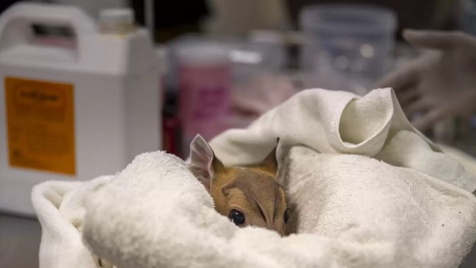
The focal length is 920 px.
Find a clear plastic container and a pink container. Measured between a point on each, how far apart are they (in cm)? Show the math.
Clear plastic container: at (347, 45), depth ~ 156.8 cm
Pink container: at (202, 90), depth ~ 139.4 cm
Gap across the image ~ 25.3 cm
Depth gap = 156.8 - 139.4 = 17.4 cm
Straight-line distance = sqrt(gap across the image**2 + depth gap**2) = sqrt(25.3**2 + 17.4**2) = 30.7 cm
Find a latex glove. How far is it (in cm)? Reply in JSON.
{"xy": [454, 76], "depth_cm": 109.5}
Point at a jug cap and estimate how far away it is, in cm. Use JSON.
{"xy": [116, 20], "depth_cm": 105.0}
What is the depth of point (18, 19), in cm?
106.6
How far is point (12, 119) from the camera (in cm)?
105.6
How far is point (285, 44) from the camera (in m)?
1.685
